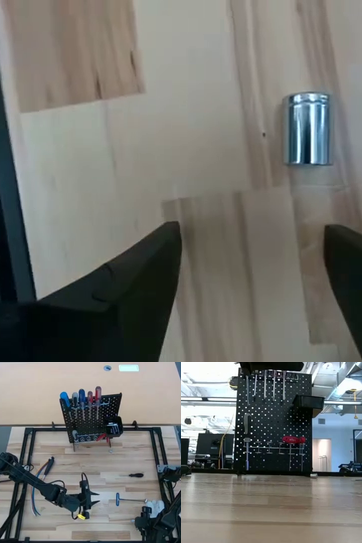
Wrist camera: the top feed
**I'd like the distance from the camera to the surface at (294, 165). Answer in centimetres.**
It's 9.5 centimetres away.

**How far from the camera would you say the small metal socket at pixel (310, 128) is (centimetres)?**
That's 8.8 centimetres.

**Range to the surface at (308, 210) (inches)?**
3.7 inches, roughly.

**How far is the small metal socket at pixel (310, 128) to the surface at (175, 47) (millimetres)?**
I'd say 47 millimetres.

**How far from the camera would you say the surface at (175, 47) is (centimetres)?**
About 10.0 centimetres from the camera.

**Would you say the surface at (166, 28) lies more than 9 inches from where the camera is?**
Nope

